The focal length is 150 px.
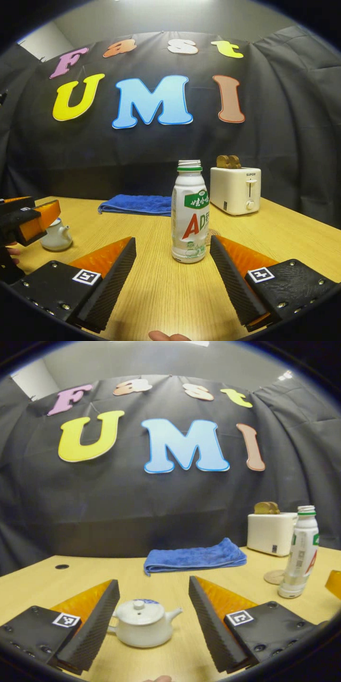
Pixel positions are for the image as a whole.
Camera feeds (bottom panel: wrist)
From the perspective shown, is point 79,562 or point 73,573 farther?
point 79,562

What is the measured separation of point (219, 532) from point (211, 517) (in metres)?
0.084

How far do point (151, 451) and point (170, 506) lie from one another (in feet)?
0.908

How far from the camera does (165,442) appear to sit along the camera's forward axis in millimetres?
601

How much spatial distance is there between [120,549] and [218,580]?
41.3 cm

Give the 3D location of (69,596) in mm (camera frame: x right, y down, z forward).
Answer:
(-237, 240, 251)

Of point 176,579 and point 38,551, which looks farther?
point 38,551

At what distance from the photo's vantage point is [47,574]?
1.122 ft

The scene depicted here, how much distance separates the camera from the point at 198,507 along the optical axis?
2.017 ft

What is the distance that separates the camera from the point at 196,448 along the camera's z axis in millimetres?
619

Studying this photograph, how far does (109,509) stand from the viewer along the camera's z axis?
56.4cm

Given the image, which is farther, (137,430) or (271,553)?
(137,430)

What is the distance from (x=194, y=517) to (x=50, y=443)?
82.8cm

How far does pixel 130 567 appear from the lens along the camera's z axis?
1.617 feet

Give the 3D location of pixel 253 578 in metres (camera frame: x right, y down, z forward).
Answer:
(0.238, 0.204, 0.338)

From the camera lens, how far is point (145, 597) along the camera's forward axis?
29.1cm

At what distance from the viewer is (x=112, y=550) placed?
585mm
